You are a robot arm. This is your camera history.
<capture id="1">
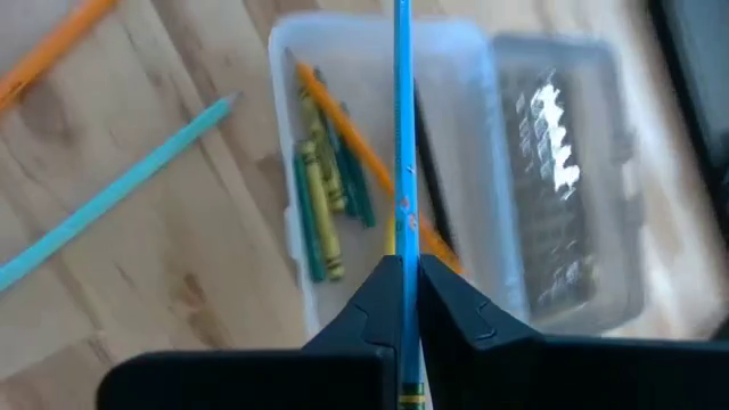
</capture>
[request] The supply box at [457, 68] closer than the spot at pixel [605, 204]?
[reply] Yes.
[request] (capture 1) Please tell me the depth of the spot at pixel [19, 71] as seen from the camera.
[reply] 16.5cm.
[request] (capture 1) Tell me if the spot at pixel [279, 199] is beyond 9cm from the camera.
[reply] Yes.
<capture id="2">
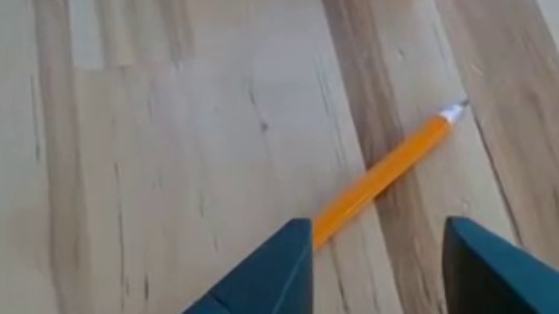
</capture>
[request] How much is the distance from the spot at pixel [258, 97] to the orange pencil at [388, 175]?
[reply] 5.1cm.
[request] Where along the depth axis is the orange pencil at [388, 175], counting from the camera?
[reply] 18.7cm.
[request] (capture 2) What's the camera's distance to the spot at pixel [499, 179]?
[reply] 19.6cm.
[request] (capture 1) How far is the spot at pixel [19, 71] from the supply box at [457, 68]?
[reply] 24.2cm.
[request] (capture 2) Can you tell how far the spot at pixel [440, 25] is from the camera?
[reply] 21.5cm.
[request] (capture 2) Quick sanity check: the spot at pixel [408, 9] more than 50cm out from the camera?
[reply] No.
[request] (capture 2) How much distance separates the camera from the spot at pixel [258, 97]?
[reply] 19.6cm.
